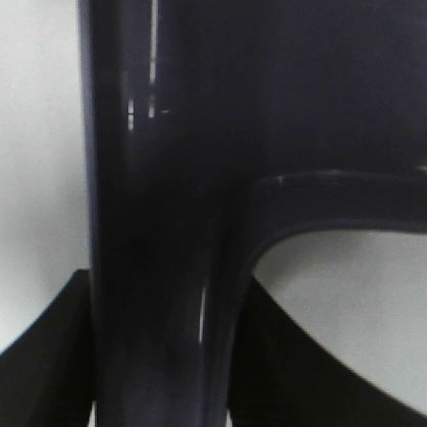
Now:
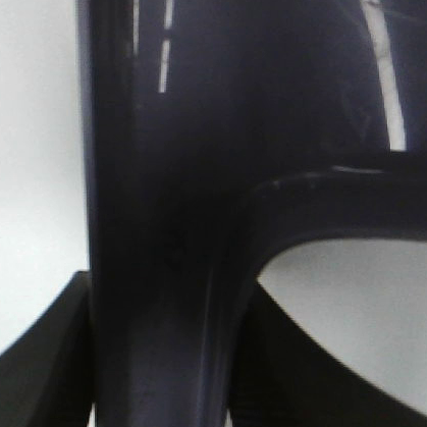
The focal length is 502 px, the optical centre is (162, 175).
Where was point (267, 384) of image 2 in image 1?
on the gripper
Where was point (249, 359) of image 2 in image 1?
on the gripper
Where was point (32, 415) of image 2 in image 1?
on the gripper
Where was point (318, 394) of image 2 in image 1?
on the gripper
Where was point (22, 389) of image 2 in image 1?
on the gripper
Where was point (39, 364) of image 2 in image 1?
on the gripper
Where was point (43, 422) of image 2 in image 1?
on the gripper
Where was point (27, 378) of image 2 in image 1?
on the gripper
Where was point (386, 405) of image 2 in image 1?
on the gripper
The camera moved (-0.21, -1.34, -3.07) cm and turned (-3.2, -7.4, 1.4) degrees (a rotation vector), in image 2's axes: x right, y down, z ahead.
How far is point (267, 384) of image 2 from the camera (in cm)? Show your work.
In image 1: it moves with the camera, so can't triangulate
Estimated depth ≈ 8.2 cm
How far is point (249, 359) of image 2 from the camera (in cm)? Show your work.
In image 1: it moves with the camera, so can't triangulate
Estimated depth ≈ 9.4 cm
